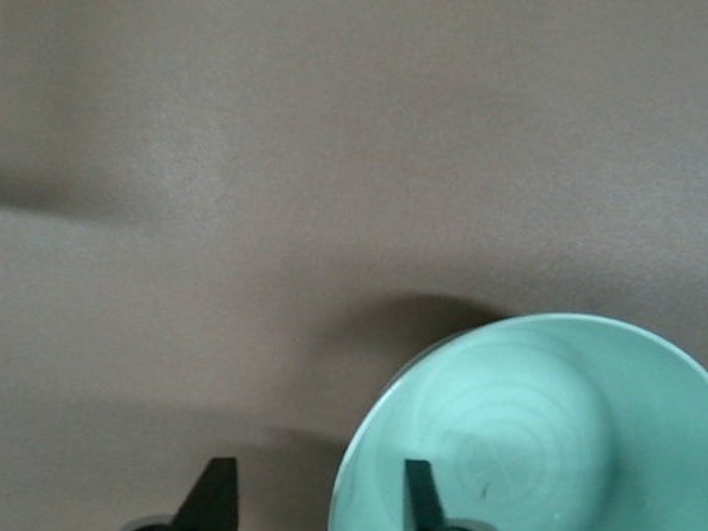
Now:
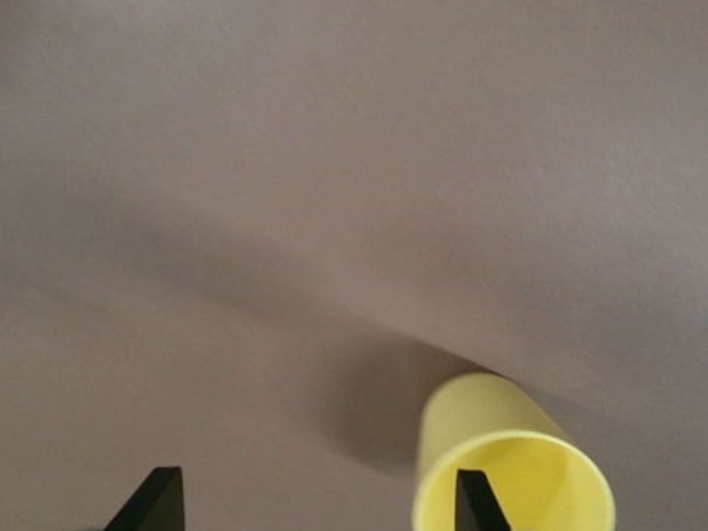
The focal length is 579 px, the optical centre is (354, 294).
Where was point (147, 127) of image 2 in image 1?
[382, 215]
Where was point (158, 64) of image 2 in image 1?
[383, 126]
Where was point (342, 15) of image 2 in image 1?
[620, 3]
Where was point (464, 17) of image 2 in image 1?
out of view
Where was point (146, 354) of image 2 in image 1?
out of view
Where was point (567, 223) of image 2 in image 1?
out of view
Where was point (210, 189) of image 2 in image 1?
[483, 279]
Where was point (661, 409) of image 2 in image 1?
out of view
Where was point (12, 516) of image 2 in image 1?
out of view
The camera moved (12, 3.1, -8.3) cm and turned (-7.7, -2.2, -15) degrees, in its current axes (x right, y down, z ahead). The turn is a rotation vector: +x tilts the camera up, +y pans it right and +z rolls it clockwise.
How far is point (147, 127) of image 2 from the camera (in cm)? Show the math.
Same point in image 1: (382, 215)
Lens distortion: small
Corrected for the turn = (382, 215) rotated by (7.7, 2.2, 15) degrees = (436, 148)
Shift in x = 436 - 147 = 289 px
Pixels from centre = 436 - 354 = 82 px
Depth = (focal length * move right - pixels from centre * move ahead) / shift = (579 * 12 - 82 * (-8.3)) / 289 = (6948 - (-680.6)) / 289 = 7628.6 / 289 = 26.4 cm
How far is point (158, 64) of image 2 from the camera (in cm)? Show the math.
Same point in image 1: (383, 126)
Lens distortion: small
Corrected for the turn = (383, 126) rotated by (7.7, 2.2, 15) degrees = (462, 55)
Shift in x = 462 - 158 = 304 px
Pixels from centre = 462 - 354 = 108 px
Depth = (focal length * move right - pixels from centre * move ahead) / shift = (579 * 12 - 108 * (-8.3)) / 304 = (6948 - (-896.4)) / 304 = 7844.4 / 304 = 25.8 cm
